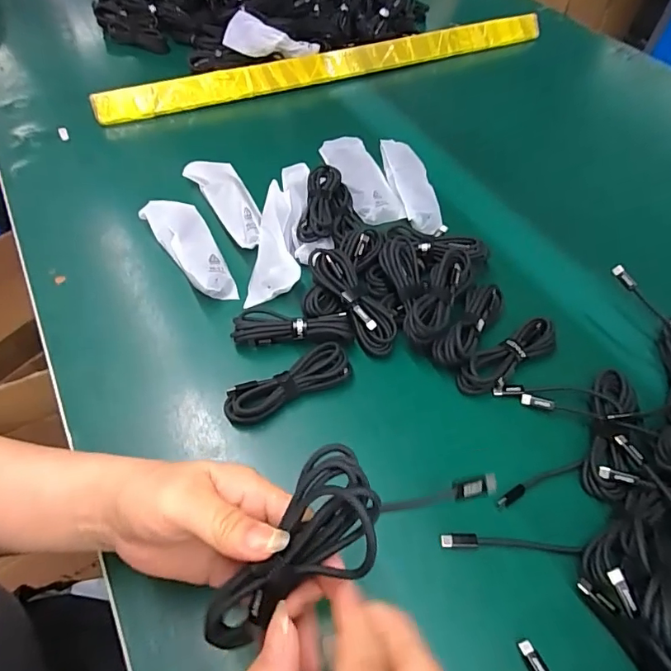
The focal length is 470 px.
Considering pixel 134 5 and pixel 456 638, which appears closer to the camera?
pixel 456 638

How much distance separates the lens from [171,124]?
0.665 metres

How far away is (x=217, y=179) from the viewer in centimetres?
52.2

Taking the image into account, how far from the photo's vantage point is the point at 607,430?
370 mm

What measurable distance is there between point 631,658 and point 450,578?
4.72 inches

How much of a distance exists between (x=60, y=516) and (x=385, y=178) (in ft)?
1.535

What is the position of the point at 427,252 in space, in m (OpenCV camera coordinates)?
(0.094, -0.086, 0.475)

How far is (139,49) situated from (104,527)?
31.78 inches

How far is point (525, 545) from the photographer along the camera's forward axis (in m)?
0.343

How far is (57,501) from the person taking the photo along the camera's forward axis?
0.266 metres

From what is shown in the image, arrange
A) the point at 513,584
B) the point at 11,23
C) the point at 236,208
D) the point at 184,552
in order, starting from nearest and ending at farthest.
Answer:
the point at 184,552, the point at 513,584, the point at 236,208, the point at 11,23

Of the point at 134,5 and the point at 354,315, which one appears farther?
the point at 134,5

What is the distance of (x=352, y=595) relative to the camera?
0.630 feet

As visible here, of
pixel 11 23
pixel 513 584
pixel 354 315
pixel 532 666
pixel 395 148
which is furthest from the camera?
pixel 11 23

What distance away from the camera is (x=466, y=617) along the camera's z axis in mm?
318

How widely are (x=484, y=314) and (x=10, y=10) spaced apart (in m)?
1.240

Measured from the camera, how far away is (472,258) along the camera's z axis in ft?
1.514

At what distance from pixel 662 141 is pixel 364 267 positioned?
599 mm

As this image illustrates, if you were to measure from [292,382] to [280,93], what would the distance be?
504 mm

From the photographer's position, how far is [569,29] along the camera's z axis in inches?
33.46

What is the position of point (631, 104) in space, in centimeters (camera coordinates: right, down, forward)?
(48.6, -38.0, 75.1)

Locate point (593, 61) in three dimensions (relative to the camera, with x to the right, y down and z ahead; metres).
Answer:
(0.442, -0.470, 0.784)
